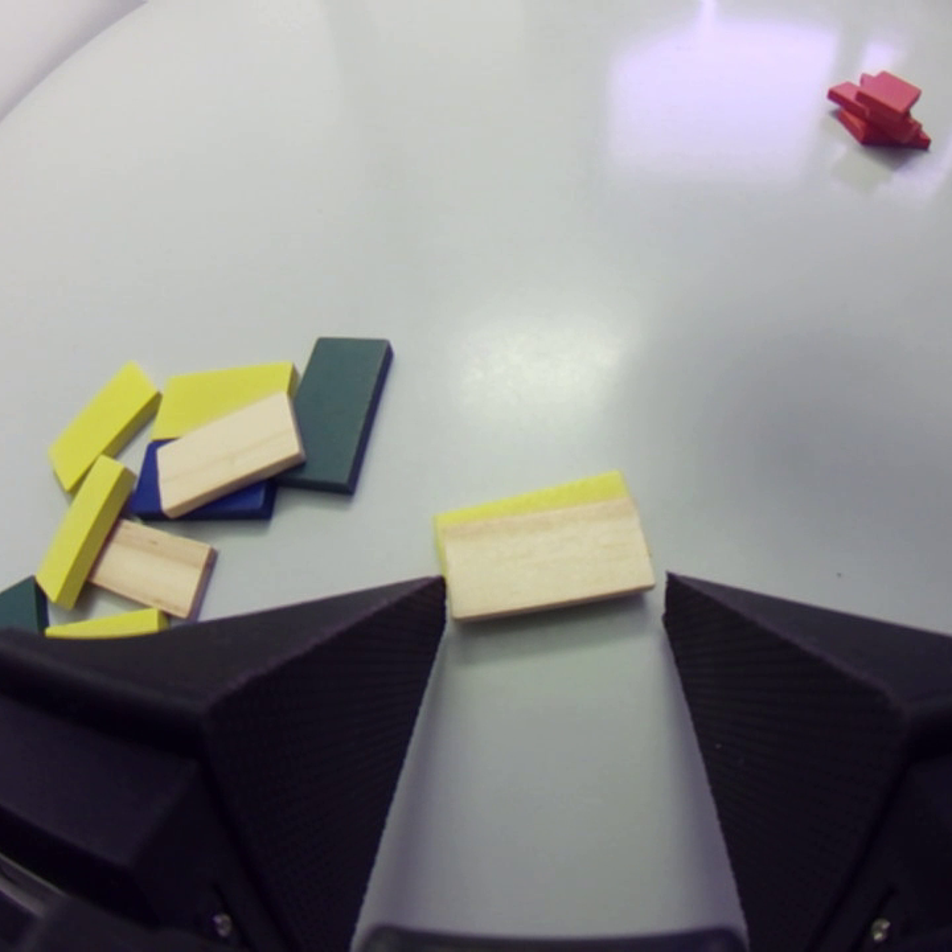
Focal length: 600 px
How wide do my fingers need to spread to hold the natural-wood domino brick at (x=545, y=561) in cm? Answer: 2.0 centimeters
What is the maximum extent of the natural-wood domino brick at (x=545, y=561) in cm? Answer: 4.2 centimeters
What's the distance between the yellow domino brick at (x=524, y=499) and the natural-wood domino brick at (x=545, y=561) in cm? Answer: 1.4 centimeters
